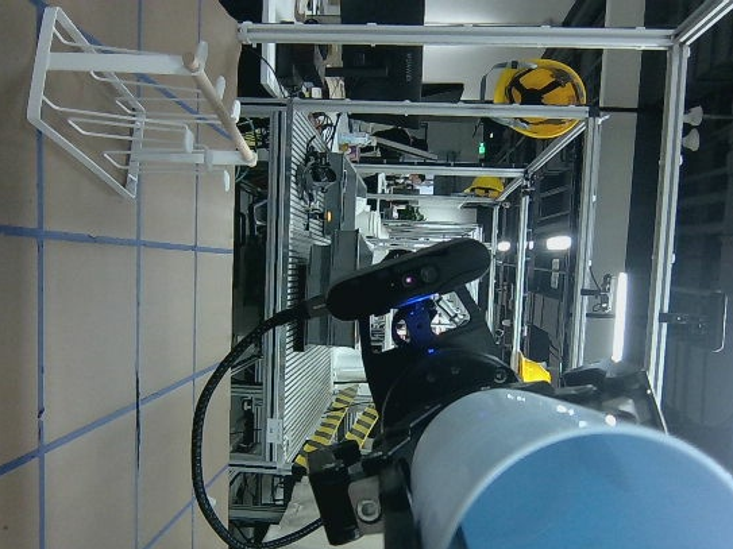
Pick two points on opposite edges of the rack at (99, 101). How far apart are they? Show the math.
True size ≈ 24.1 cm
Opposite edges: (31, 88), (243, 138)
Apparent size = √((243 - 31)² + (138 - 88)²) = 218 px
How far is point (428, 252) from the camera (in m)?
0.302
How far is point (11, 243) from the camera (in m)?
0.624
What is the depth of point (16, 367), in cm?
64.6
